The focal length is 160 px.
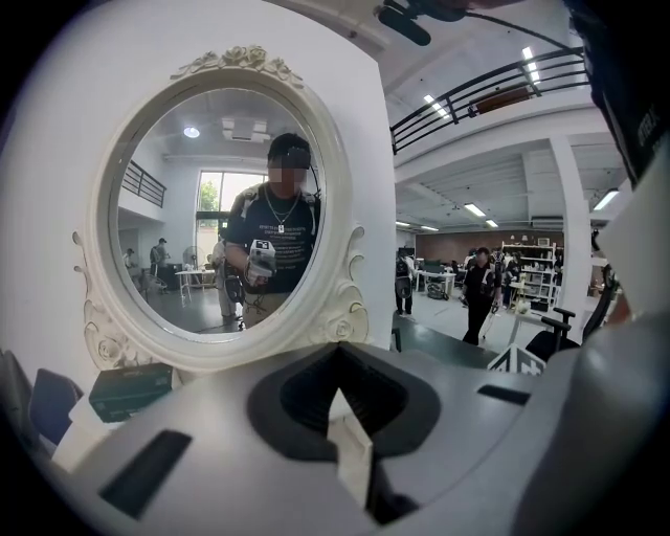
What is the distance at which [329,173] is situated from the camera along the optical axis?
304 mm

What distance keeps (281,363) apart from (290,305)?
233 millimetres

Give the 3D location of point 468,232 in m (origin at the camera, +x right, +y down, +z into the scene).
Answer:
(4.868, -1.275, 4.743)

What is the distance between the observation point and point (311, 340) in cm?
31.8

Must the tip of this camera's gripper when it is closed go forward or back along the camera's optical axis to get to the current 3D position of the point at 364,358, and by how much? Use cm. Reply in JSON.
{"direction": "back", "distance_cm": 2.9}

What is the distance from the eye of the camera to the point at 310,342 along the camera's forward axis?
31.8 cm

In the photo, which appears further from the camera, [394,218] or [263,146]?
[394,218]

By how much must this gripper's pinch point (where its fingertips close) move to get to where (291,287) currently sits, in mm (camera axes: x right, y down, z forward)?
(-97, -13, 196)

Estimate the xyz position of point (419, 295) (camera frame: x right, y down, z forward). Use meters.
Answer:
(2.890, 0.991, 5.080)

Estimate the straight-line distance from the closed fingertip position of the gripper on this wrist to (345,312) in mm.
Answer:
250

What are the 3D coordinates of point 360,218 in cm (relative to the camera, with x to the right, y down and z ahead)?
(6.1, -12.3, 38.2)

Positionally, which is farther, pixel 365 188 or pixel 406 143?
pixel 406 143

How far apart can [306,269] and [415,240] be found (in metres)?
5.864

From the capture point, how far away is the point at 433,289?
4.797m

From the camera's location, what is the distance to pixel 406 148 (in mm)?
2285

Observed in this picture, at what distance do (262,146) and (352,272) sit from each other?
0.338m

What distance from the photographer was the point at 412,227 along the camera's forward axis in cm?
486.8

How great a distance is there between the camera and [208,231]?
0.248 meters

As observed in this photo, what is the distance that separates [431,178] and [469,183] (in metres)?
1.091

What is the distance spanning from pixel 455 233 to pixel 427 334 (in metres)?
4.835

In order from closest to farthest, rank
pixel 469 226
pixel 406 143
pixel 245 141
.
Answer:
pixel 245 141, pixel 406 143, pixel 469 226

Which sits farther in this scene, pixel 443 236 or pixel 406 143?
pixel 443 236

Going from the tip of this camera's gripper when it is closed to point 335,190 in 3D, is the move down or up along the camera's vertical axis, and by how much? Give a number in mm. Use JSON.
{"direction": "up", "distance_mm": 216}

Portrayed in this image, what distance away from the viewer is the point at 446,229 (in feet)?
16.762

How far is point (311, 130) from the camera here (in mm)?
282

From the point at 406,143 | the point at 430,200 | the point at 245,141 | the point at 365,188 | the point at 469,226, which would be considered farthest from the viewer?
the point at 469,226

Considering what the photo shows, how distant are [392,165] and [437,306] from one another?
14.812 feet
